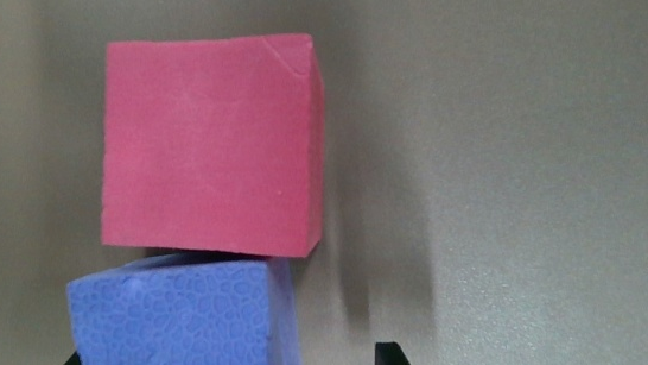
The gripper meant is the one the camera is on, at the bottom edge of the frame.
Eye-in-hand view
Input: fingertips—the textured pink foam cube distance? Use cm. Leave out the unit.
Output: 9
